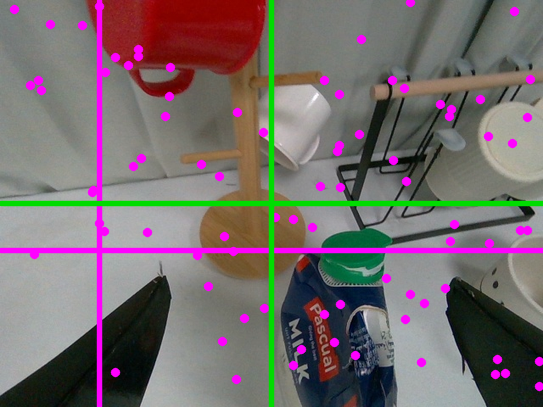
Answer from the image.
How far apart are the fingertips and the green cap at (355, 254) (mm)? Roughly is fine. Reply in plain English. About 64 millimetres from the green cap at (355, 254).
